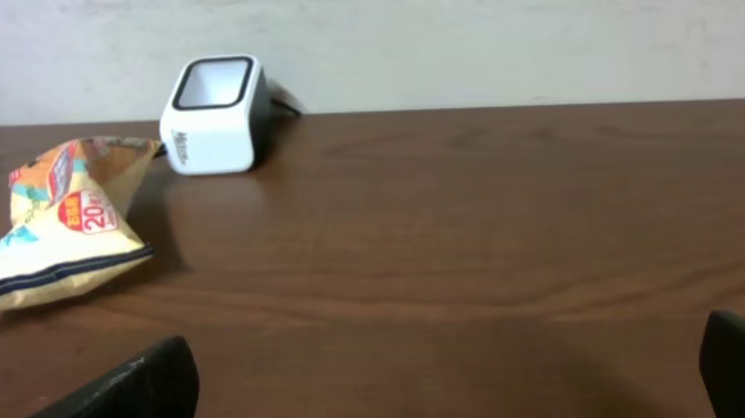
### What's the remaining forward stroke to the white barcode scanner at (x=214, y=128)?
378 mm.

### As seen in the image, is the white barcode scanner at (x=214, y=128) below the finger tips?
No.

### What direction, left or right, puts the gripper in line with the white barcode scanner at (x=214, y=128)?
Left.

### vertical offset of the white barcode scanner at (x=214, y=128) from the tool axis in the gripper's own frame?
Down by 72 mm.

